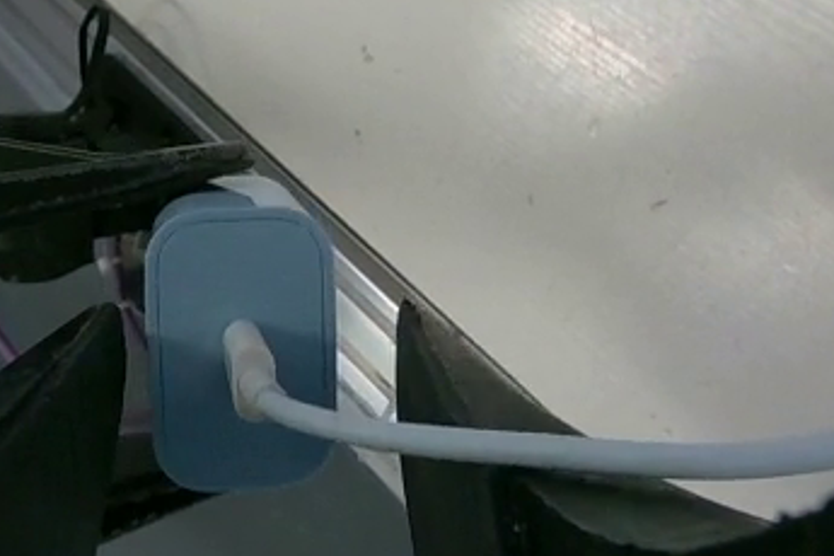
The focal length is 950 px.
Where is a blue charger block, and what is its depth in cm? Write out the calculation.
Location: (235, 252)
Endpoints: (148, 333), (334, 333)
Apparent size = 334 − 148 = 186 px
Real size ≈ 2.7 cm
Distance = focal length × real size / apparent size = 950 × 2.7 / 186 = 13.8 cm
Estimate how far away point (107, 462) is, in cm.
13.2
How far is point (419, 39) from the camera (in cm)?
45.4
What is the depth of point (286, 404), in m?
0.115
